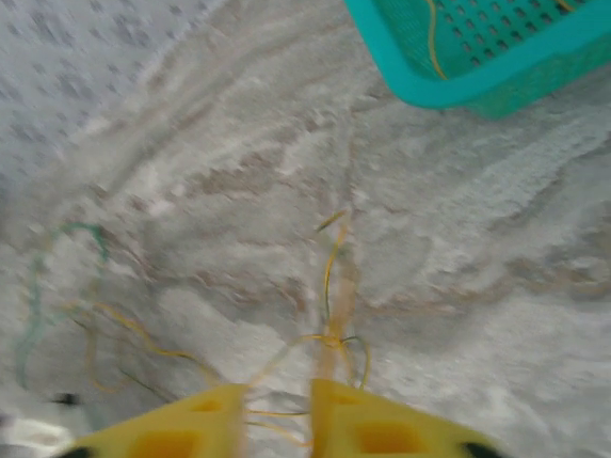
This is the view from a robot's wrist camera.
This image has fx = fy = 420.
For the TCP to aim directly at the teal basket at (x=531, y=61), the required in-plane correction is eleven centimetres right and seven centimetres up.
